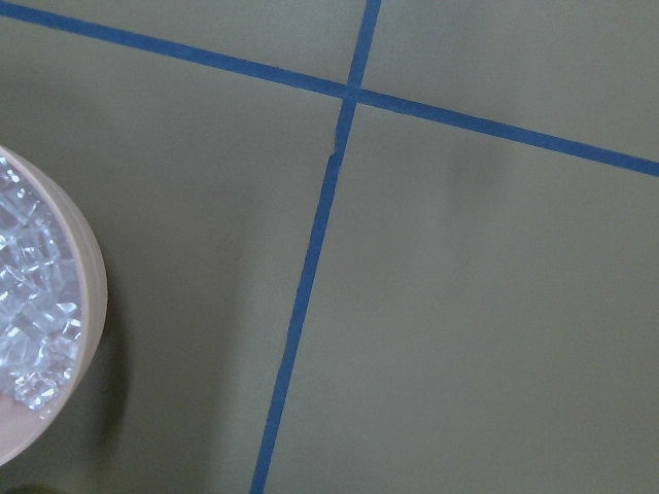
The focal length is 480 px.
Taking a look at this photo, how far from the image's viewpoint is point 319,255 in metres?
0.35

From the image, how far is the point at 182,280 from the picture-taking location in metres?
0.35

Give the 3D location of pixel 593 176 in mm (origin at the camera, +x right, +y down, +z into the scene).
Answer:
(192, -50, 347)

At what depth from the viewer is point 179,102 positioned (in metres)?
0.34

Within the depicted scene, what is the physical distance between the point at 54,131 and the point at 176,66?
0.10 meters

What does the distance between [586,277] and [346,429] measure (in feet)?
0.69

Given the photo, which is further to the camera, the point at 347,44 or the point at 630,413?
the point at 630,413

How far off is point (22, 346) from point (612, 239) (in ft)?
1.33

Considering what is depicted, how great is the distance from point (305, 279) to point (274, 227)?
44 mm

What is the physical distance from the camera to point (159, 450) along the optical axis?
0.35m

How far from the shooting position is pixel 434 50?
0.34 metres

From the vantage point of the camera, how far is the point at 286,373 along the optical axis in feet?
1.16

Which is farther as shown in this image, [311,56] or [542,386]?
[542,386]

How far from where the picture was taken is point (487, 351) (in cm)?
35.5

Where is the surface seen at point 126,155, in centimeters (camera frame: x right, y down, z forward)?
(-14.5, -6.4, 33.8)

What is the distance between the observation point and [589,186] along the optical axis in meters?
0.35

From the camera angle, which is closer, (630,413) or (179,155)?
(179,155)

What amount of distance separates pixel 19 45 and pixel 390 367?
350mm

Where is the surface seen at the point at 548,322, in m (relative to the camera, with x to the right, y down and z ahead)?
(0.162, 0.058, 0.355)

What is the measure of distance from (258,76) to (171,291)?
16.6 centimetres

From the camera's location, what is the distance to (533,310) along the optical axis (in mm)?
354
